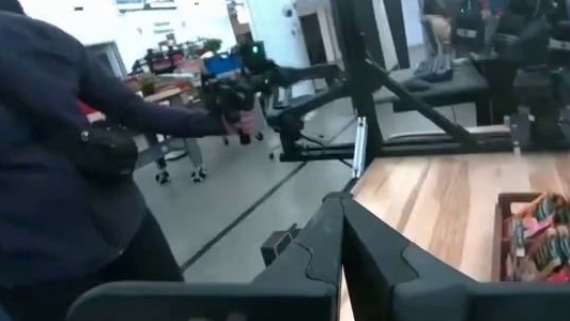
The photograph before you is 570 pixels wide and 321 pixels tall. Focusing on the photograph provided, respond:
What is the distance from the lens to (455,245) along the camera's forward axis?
0.472 meters

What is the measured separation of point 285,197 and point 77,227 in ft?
7.236

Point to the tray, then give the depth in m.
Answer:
[542,237], 0.345 m

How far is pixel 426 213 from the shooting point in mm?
564

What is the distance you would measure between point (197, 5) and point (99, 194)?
494.0 centimetres

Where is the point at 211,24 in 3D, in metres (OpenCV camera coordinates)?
(-1.067, -1.991, 5.082)

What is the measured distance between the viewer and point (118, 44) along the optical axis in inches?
190.50

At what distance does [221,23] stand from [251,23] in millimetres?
1296

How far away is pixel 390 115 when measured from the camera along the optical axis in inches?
43.84

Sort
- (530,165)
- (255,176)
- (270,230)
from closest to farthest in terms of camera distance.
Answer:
1. (530,165)
2. (270,230)
3. (255,176)

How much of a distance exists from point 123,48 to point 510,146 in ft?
17.129

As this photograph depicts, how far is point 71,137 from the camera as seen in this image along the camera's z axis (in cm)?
64.2

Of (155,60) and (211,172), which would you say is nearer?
(211,172)

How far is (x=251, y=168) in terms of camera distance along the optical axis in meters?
3.641

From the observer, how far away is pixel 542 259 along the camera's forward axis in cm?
31.9

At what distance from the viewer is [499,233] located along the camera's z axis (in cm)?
39.5

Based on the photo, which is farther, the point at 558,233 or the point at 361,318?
the point at 558,233

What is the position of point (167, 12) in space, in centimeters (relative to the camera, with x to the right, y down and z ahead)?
(-166.2, -210.6, 497.2)
